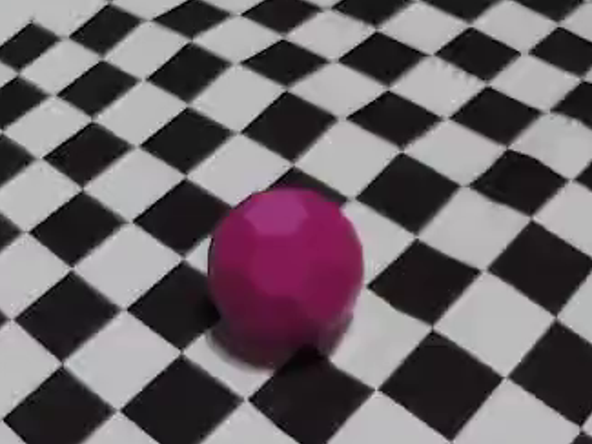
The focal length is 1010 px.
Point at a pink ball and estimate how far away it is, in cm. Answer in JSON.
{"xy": [285, 250], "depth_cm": 19.7}
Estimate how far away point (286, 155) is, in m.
0.255
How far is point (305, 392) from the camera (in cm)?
21.5
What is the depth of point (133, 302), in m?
0.228
